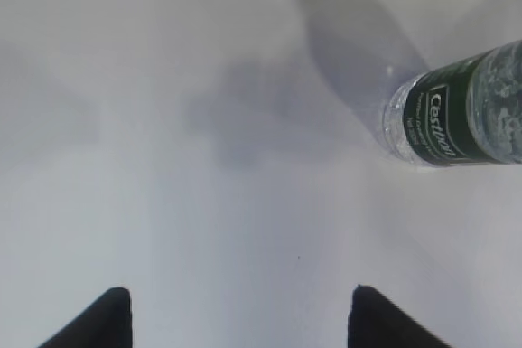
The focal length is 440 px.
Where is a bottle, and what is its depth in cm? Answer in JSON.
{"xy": [456, 115], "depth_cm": 22.7}
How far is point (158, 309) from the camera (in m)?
0.270
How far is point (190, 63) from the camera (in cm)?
26.7
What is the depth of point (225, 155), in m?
0.274
